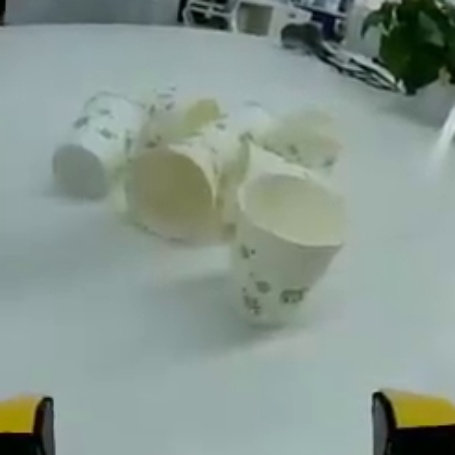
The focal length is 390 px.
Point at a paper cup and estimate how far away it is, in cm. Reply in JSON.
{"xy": [285, 241], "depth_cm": 20.3}
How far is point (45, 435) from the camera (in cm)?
8.3
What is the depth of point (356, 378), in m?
0.231
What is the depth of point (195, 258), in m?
0.300
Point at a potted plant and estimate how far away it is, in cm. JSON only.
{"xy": [430, 41], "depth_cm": 64.7}
